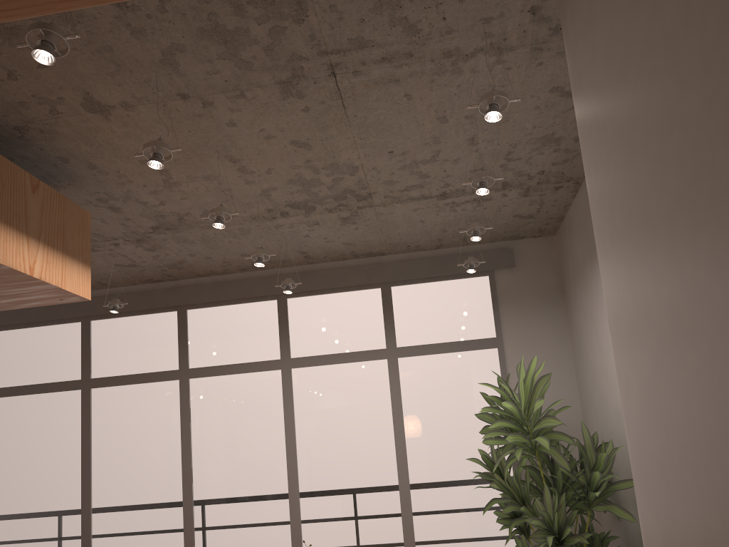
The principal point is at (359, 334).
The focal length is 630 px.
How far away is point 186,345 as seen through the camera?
6.16 m

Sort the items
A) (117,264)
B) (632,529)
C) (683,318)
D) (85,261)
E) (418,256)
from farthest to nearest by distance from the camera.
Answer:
1. (418,256)
2. (117,264)
3. (632,529)
4. (85,261)
5. (683,318)

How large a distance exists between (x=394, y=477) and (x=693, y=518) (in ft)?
14.7

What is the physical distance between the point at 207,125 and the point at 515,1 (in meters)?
1.72

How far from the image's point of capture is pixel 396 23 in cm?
277

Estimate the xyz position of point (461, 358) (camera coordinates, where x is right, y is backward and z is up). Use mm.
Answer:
(938, -5791, -222)

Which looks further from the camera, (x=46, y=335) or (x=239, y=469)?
(x=46, y=335)

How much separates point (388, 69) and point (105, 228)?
2.75 metres

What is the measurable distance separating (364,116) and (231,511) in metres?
3.88

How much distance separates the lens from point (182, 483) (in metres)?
5.93

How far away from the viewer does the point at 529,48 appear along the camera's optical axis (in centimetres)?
303

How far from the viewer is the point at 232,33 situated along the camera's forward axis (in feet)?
9.02

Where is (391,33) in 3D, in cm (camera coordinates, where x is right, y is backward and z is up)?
(14, -283, 136)

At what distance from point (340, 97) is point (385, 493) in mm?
3591

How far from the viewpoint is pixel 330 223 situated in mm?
5099

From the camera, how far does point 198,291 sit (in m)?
6.21

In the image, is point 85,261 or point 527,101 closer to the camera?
point 527,101

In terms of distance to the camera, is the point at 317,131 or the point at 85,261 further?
the point at 85,261

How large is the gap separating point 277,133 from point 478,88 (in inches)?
45.3

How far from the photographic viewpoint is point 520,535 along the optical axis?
5459 mm

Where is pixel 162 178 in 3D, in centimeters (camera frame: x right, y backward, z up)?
(-128, -407, 101)

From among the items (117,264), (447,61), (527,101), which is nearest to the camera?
(447,61)

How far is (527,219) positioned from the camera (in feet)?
17.7
